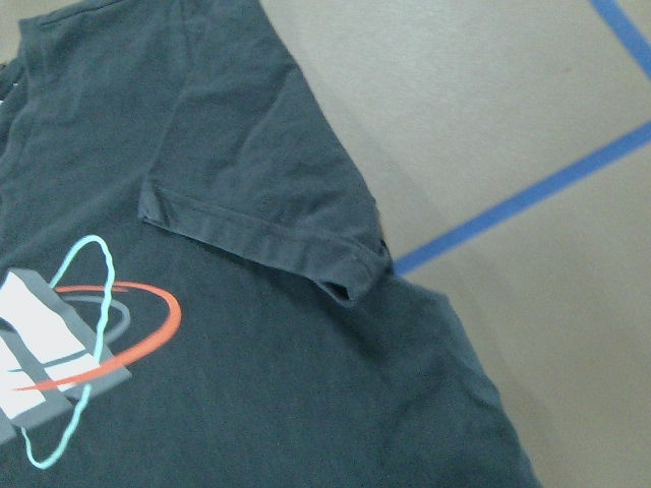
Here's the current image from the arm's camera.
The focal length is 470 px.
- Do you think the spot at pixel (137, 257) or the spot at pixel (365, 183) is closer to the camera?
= spot at pixel (365, 183)
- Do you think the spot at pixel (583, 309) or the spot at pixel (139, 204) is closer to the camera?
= spot at pixel (583, 309)
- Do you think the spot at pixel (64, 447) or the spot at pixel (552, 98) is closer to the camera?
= spot at pixel (552, 98)
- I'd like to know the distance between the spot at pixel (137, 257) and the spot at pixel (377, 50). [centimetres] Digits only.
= 20.6
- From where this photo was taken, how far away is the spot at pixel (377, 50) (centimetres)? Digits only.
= 28.8
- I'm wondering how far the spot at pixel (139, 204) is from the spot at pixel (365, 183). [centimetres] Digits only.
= 15.9
